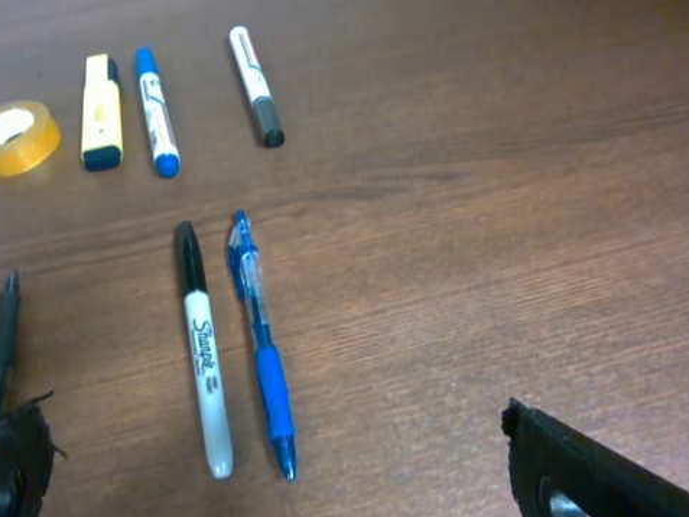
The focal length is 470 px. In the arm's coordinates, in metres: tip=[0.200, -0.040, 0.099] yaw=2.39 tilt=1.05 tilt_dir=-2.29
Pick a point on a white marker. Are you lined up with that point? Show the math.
White marker: at (207, 370)
Going straight down, the gripper lands at: (300, 510)
Error right in the picture ≈ -0.040 m
Error up in the picture ≈ 0.054 m
Picture right, in the arm's axes = (cos(yaw), sin(yaw)) = (cos(2.39), sin(2.39)) = (-0.731, 0.683)
Picture up, in the arm's axes = (-sin(yaw), cos(yaw)) = (-0.683, -0.731)
Move = error right * picture right + error up * picture up = -0.040 * (-0.731, 0.683) + 0.054 * (-0.683, -0.731) = (-0.008, -0.067) m
New position = tip + move = (0.200, -0.040) + (-0.008, -0.067) = (0.192, -0.107) m
Distance to move = sqrt((-0.008)^2 + (-0.067)^2) = 0.067 m
Lined up (within 0.02 m)? 0.067 >= 0.02, so no
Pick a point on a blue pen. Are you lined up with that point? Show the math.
Blue pen: at (243, 250)
Going straight down, the gripper lands at: (300, 510)
Error right in the picture ≈ -0.028 m
Error up in the picture ≈ 0.123 m
Picture right, in the arm's axes = (cos(yaw), sin(yaw)) = (cos(2.39), sin(2.39)) = (-0.731, 0.683)
Picture up, in the arm's axes = (-sin(yaw), cos(yaw)) = (-0.683, -0.731)
Move = error right * picture right + error up * picture up = -0.028 * (-0.731, 0.683) + 0.123 * (-0.683, -0.731) = (-0.064, -0.109) m
New position = tip + move = (0.200, -0.040) + (-0.064, -0.109) = (0.136, -0.149) m
Distance to move = sqrt((-0.064)^2 + (-0.109)^2) = 0.126 m
Lined up (within 0.02 m)? 0.126 >= 0.02, so no
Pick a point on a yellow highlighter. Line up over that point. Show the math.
Yellow highlighter: at (101, 124)
Going straight down, the gripper lands at: (300, 510)
Error right in the picture ≈ -0.128 m
Error up in the picture ≈ 0.226 m
Picture right, in the arm's axes = (cos(yaw), sin(yaw)) = (cos(2.39), sin(2.39)) = (-0.731, 0.683)
Picture up, in the arm's axes = (-sin(yaw), cos(yaw)) = (-0.683, -0.731)
Move = error right * picture right + error up * picture up = -0.128 * (-0.731, 0.683) + 0.226 * (-0.683, -0.731) = (-0.061, -0.253) m
New position = tip + move = (0.200, -0.040) + (-0.061, -0.253) = (0.139, -0.293) m
Distance to move = sqrt((-0.061)^2 + (-0.253)^2) = 0.260 m
Lined up to begin with (within 0.02 m)? 0.260 >= 0.02, so no
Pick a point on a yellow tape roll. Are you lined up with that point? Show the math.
Yellow tape roll: at (15, 136)
Going straight down, the gripper lands at: (300, 510)
Error right in the picture ≈ -0.184 m
Error up in the picture ≈ 0.217 m
Picture right, in the arm's axes = (cos(yaw), sin(yaw)) = (cos(2.39), sin(2.39)) = (-0.731, 0.683)
Picture up, in the arm's axes = (-sin(yaw), cos(yaw)) = (-0.683, -0.731)
Move = error right * picture right + error up * picture up = -0.184 * (-0.731, 0.683) + 0.217 * (-0.683, -0.731) = (-0.014, -0.284) m
New position = tip + move = (0.200, -0.040) + (-0.014, -0.284) = (0.186, -0.324) m
Distance to move = sqrt((-0.014)^2 + (-0.284)^2) = 0.284 m
Lined up (within 0.02 m)? 0.284 >= 0.02, so no
